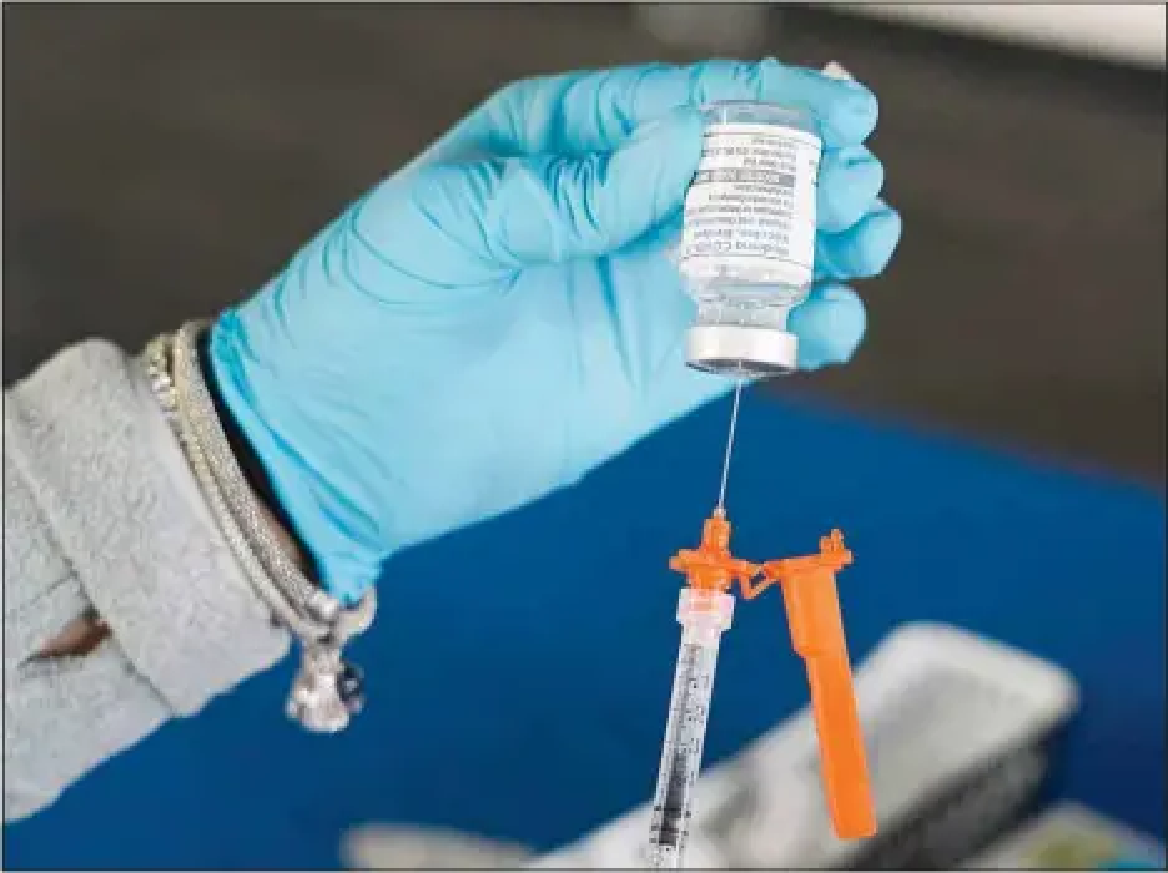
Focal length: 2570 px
Find the depth of the orange plastic clip located at (x=812, y=649). Reply in plain English. -> Maybe 44.0 cm.
Check if the blue nitrile glove is closer to camera than the vial cap. -> no
Depth to the vaccine vial, please. Reply in plain English. -> 43.6 cm, roughly.
Work out how much farther pixel (x=485, y=592) lies from the camera than the syringe needle located at (x=730, y=447) does. Reply in plain English. -> 21.4 cm, approximately.
Measure the straight-line distance from the blue nitrile glove located at (x=515, y=305) to pixel (x=213, y=357). Reply in plain English. -> ~6.6 cm
Report the depth value at pixel (x=213, y=357). Reply in plain English. -> It's about 55.0 cm away.
Report the point-to-point distance between the vaccine vial located at (x=749, y=235) and pixel (x=819, y=96). Reply in plain English. -> Around 5.5 cm, point to point.
